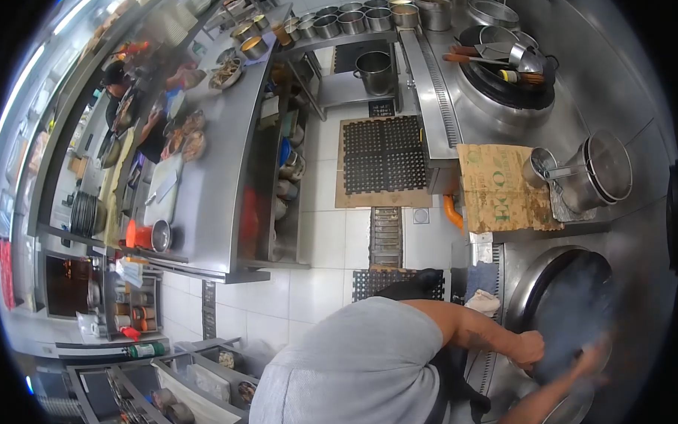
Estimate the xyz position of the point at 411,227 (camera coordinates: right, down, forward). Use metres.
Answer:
(0.468, 0.101, 1.429)

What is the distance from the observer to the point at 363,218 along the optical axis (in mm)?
1549

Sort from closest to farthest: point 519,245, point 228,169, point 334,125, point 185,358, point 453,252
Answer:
1. point 519,245
2. point 228,169
3. point 453,252
4. point 185,358
5. point 334,125

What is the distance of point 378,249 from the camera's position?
148.4cm

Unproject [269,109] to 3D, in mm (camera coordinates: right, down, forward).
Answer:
(-447, -664, 1328)

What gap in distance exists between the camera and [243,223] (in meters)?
1.16

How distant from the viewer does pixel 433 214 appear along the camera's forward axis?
1.40 metres

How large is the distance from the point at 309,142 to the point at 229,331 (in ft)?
5.84

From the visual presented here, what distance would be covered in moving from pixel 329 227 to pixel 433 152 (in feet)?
3.27

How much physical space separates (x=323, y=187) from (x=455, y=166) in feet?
3.44

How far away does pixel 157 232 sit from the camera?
34.40 inches

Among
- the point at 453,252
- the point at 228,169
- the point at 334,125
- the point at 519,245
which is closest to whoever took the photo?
the point at 519,245

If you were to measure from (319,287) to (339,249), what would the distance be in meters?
0.30

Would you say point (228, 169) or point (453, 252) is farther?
point (453, 252)

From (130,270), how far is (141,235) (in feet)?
4.71

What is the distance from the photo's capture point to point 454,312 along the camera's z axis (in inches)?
12.23

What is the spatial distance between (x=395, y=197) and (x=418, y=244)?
35.6cm

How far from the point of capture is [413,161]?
154.6 centimetres

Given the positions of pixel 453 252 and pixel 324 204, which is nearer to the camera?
pixel 453 252

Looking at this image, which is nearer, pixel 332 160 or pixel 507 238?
pixel 507 238

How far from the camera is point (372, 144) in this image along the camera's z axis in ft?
5.44

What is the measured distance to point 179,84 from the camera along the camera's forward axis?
97.6 centimetres

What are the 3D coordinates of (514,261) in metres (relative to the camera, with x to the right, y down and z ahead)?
(0.620, 0.168, 0.616)
